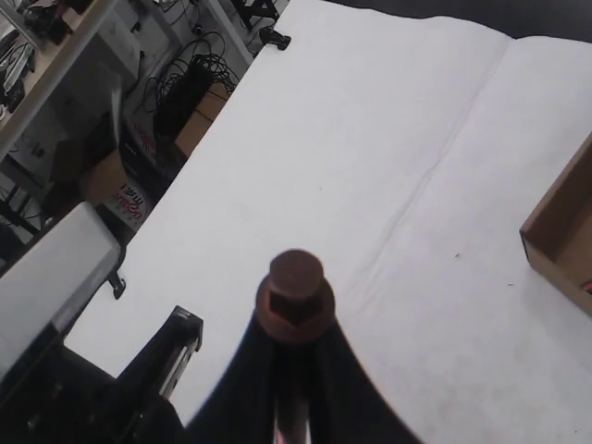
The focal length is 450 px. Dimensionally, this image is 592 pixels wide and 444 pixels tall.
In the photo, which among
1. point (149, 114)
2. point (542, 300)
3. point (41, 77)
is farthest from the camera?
point (149, 114)

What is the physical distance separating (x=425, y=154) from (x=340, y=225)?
11.0cm

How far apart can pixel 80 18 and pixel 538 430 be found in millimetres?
1403

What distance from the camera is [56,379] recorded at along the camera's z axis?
0.196 metres

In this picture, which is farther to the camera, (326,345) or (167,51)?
(167,51)

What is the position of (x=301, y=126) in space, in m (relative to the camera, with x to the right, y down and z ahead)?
(0.005, -0.096, 0.578)

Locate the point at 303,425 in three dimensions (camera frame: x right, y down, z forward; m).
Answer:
(0.002, 0.051, 0.108)

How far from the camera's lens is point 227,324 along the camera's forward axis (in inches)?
19.47

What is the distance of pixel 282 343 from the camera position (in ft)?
0.305

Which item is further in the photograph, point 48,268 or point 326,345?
point 48,268

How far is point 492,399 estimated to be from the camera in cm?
32.8

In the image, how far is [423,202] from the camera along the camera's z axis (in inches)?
17.21

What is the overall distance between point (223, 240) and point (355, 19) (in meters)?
0.337

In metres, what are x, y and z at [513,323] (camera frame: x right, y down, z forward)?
(0.161, 0.089, 0.347)

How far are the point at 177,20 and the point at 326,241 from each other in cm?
221.6

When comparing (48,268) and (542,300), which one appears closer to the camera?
(48,268)

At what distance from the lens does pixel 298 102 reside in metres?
0.602

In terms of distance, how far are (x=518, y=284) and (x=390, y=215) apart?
130mm

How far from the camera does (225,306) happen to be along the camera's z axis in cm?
50.6

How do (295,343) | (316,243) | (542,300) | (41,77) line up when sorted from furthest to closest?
(41,77), (316,243), (542,300), (295,343)

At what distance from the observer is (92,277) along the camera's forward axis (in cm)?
17.7

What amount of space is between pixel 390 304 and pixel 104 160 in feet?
4.784

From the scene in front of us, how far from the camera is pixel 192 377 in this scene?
48.6 cm
